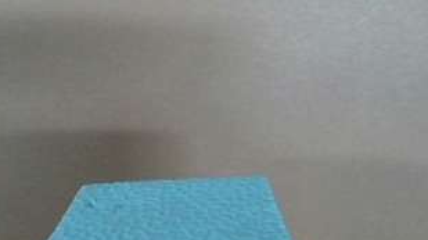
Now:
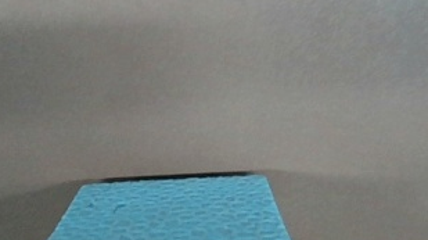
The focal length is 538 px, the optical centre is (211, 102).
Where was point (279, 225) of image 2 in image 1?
moved
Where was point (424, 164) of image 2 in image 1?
out of view
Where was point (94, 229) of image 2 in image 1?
moved
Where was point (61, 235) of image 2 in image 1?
moved
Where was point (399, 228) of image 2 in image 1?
out of view
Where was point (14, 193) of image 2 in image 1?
out of view
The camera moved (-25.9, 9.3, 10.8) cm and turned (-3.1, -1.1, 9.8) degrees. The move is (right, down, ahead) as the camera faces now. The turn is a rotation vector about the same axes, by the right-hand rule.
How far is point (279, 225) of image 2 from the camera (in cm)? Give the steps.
Match in image 1: it moved, so can't triangulate
Depth by eye ~ 13.3 cm
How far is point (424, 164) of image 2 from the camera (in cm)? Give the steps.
Match in image 1: out of view, so can't triangulate
Depth by eye ~ 17.7 cm
